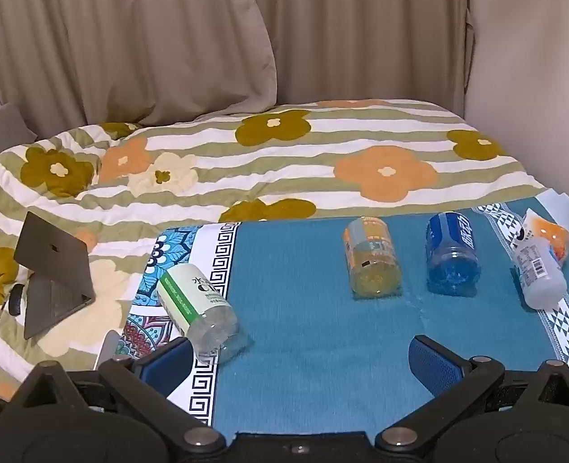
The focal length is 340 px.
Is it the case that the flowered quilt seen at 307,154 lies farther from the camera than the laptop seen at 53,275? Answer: yes
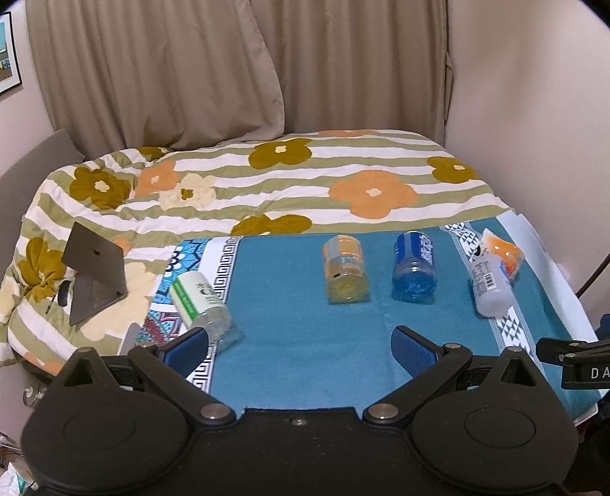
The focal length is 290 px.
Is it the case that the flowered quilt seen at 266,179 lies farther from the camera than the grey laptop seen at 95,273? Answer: yes
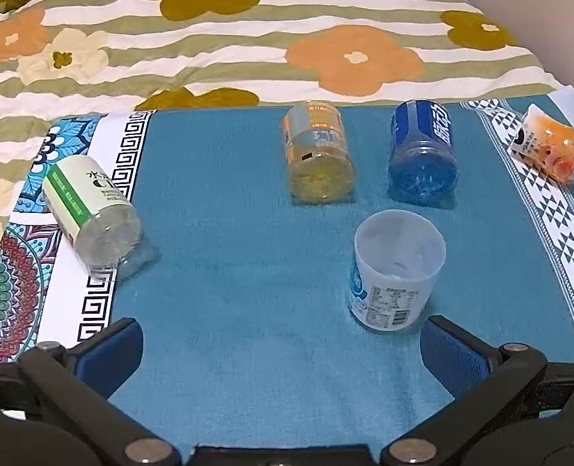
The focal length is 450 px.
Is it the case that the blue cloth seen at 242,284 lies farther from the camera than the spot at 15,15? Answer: no
